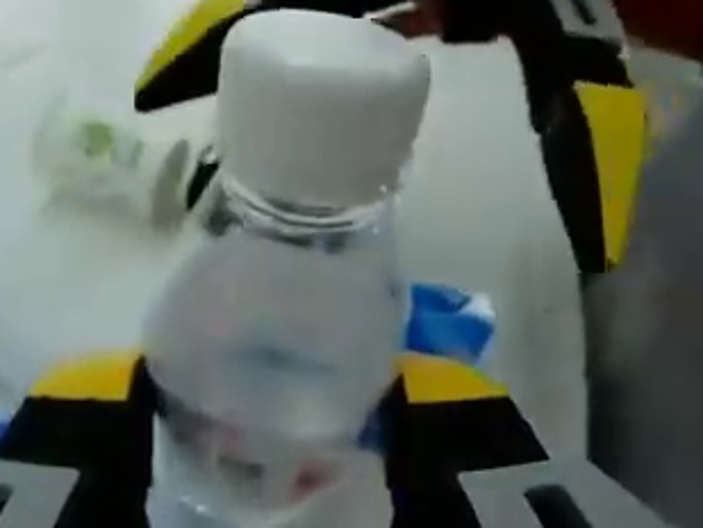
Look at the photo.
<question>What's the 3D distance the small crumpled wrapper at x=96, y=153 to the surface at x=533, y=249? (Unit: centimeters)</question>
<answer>29.4cm</answer>
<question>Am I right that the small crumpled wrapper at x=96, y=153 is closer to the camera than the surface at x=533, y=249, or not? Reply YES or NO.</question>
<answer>YES</answer>
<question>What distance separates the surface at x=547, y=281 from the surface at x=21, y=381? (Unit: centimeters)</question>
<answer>30.7cm</answer>
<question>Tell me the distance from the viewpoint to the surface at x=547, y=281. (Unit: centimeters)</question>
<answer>31.3cm</answer>
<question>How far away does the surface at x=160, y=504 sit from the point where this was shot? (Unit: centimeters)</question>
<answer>15.4cm</answer>
